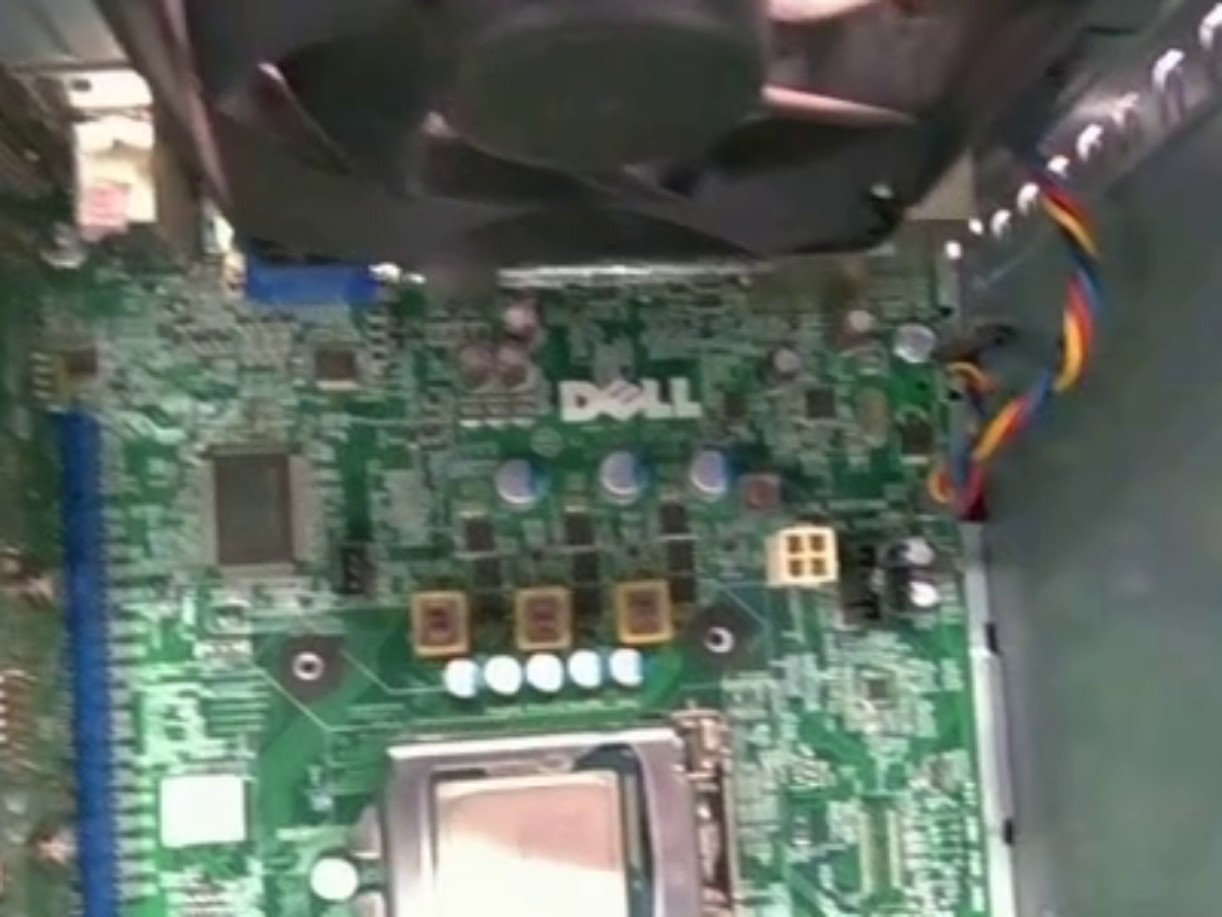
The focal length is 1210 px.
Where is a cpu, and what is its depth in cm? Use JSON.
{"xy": [528, 860], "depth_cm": 21.4}
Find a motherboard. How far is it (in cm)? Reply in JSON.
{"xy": [309, 671], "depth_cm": 21.8}
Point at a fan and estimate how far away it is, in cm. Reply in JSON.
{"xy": [586, 31], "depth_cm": 11.8}
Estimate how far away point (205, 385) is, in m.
0.22
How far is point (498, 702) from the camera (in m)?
0.22
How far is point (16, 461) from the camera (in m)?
0.18
